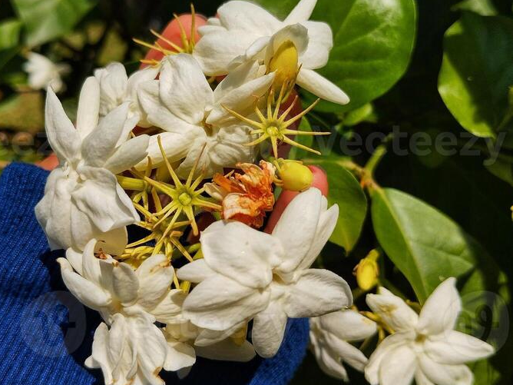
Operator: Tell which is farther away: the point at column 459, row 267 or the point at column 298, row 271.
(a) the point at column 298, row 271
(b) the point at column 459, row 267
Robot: b
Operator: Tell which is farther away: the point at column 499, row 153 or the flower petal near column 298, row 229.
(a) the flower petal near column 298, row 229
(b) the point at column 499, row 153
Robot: b
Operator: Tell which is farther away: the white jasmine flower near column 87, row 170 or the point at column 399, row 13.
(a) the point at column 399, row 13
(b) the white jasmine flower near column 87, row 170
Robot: a
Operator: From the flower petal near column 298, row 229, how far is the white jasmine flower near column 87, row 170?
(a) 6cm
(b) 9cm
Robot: a
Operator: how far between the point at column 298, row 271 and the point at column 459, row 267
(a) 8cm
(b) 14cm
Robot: a
